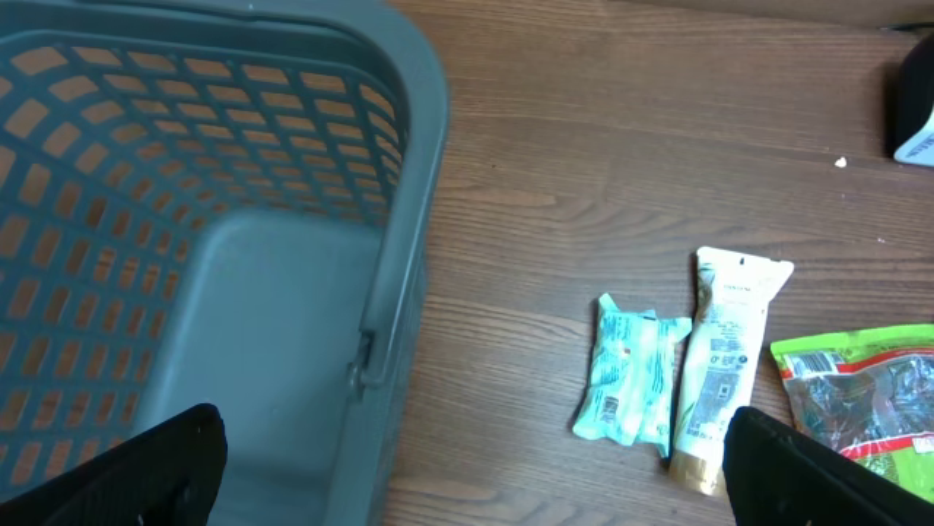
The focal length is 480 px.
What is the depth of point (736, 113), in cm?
49.8
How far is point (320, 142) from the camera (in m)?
0.323
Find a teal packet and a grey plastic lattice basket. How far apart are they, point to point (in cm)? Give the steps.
Teal packet: pixel (623, 415), depth: about 39.9 cm
Grey plastic lattice basket: pixel (225, 126), depth: about 32.4 cm
Difference across the image: about 37.2 cm
Depth difference = 39.9 - 32.4 = 7.5 cm
Straight-line distance = sqrt(difference across the image^2 + depth difference^2) = sqrt(37.2^2 + 7.5^2) = 37.9 cm
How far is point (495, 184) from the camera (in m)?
0.493
